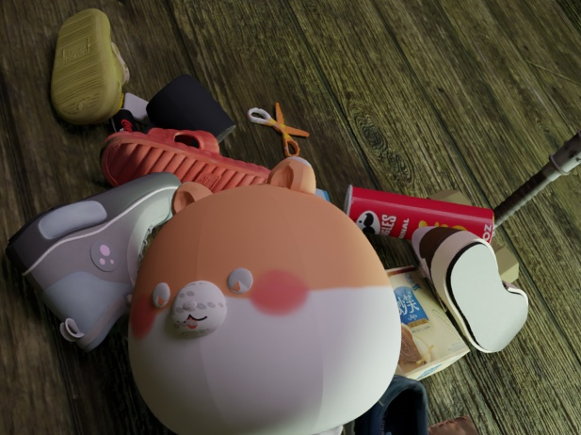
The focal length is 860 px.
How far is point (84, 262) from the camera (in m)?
0.897
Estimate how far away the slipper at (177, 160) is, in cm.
108.8
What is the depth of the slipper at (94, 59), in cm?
111.4
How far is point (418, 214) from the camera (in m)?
1.276
